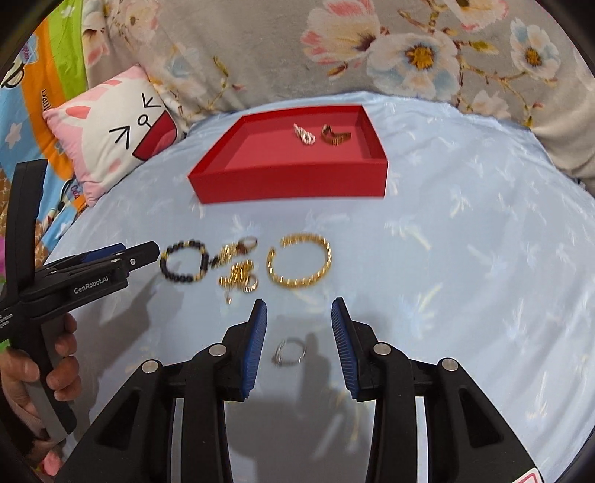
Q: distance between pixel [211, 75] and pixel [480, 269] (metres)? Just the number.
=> 0.692
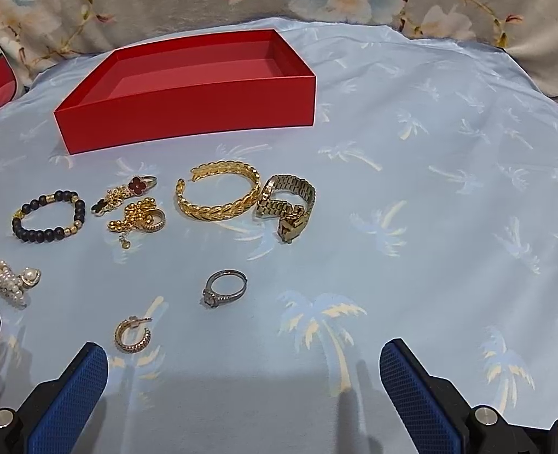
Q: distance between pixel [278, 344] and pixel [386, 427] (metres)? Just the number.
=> 0.061
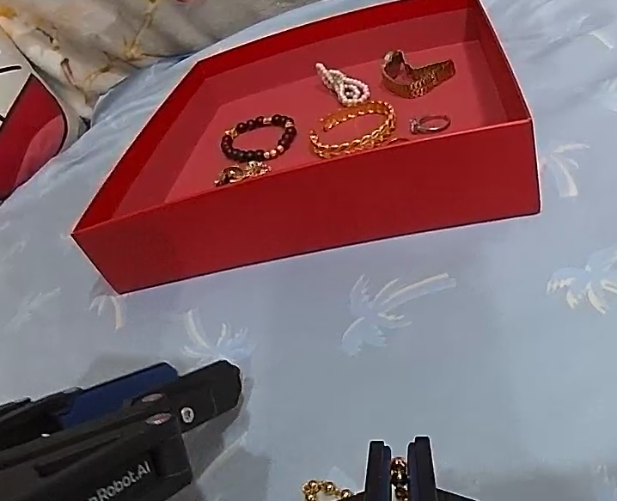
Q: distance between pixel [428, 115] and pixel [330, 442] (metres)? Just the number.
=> 0.227
